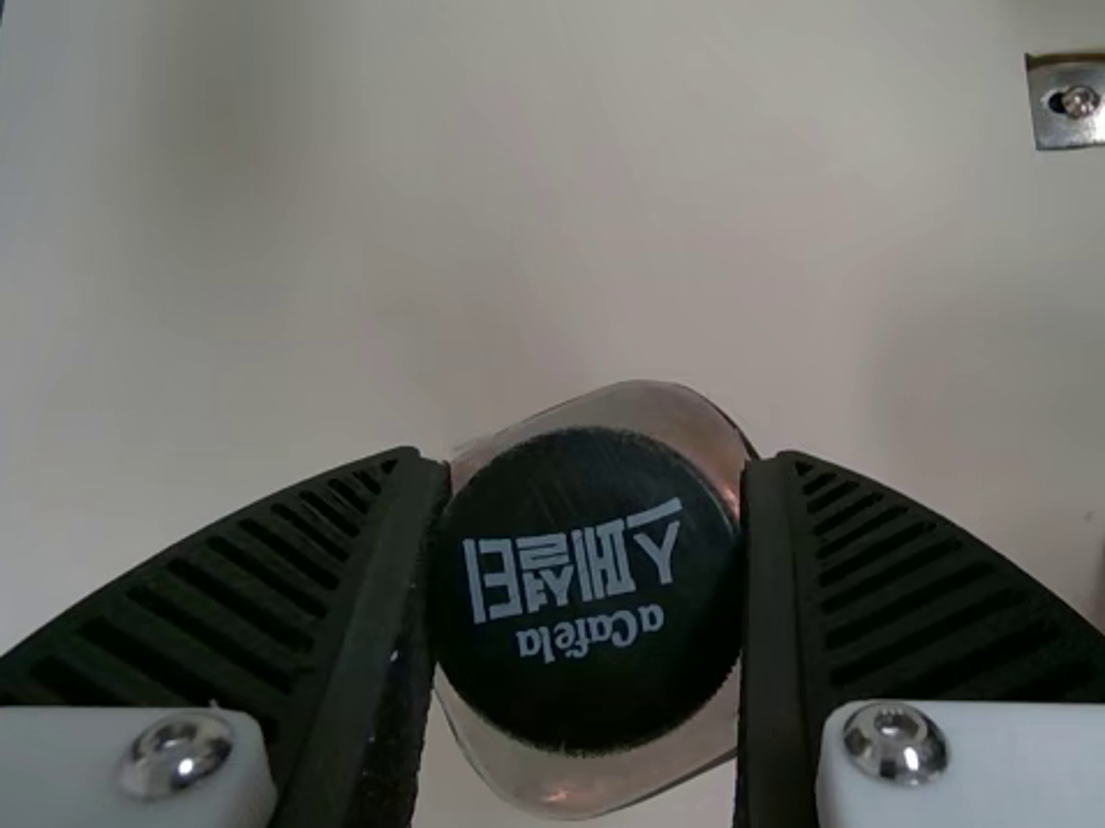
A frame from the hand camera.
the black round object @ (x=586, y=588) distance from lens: 10.6 centimetres.
